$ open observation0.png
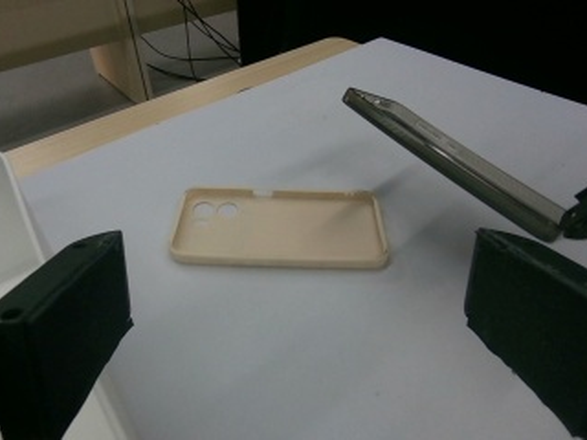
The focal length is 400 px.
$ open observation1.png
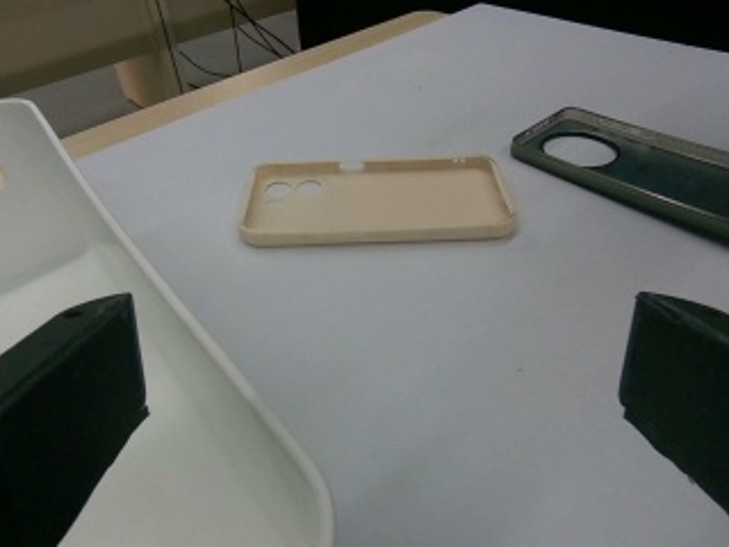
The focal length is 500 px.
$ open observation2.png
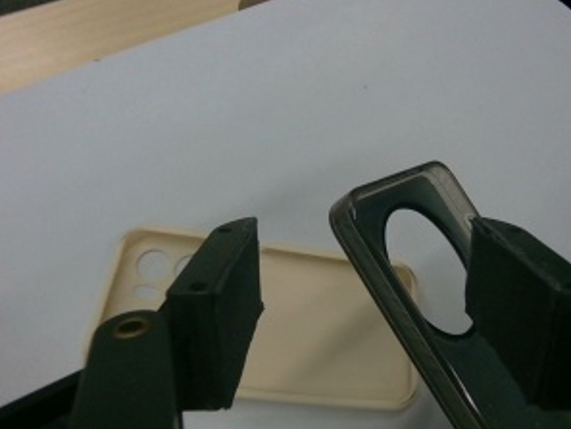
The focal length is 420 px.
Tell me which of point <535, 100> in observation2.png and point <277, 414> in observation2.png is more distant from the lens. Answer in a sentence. When point <535, 100> in observation2.png and point <277, 414> in observation2.png are compared by camera distance, the farther is point <535, 100> in observation2.png.
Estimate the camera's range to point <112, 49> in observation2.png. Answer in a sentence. By my estimate, point <112, 49> in observation2.png is 34.6 centimeters from the camera.
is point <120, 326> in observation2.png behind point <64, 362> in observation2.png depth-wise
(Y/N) N
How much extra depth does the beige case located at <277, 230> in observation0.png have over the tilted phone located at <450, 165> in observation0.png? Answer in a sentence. The extra depth of the beige case located at <277, 230> in observation0.png over the tilted phone located at <450, 165> in observation0.png is 8.2 centimeters.
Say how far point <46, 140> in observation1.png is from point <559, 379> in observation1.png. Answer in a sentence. Measured in 3D, the distance from point <46, 140> in observation1.png to point <559, 379> in observation1.png is 26.4 centimeters.
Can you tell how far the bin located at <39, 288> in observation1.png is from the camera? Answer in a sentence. The bin located at <39, 288> in observation1.png has a depth from the camera of 27.3 centimeters.
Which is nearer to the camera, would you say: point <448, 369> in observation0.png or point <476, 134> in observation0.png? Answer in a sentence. Between point <448, 369> in observation0.png and point <476, 134> in observation0.png, the lens is nearest to point <448, 369> in observation0.png.
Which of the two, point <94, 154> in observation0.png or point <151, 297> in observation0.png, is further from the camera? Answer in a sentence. For point <94, 154> in observation0.png versus point <151, 297> in observation0.png, the deeper object is point <94, 154> in observation0.png.
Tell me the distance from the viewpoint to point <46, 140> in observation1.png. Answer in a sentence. The range from the camera to point <46, 140> in observation1.png is 22.8 centimeters.
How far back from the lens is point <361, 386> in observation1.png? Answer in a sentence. From the lens, point <361, 386> in observation1.png is about 22.4 centimeters away.
